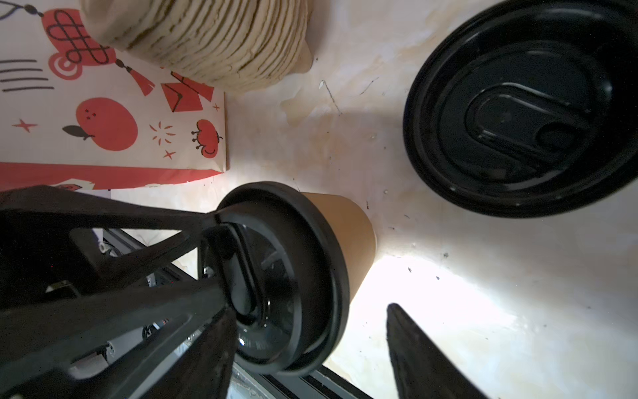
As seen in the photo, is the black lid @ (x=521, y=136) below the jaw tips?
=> No
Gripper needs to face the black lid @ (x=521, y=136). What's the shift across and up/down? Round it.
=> Right 4 inches and up 2 inches
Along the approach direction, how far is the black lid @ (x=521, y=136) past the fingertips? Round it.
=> 2 inches
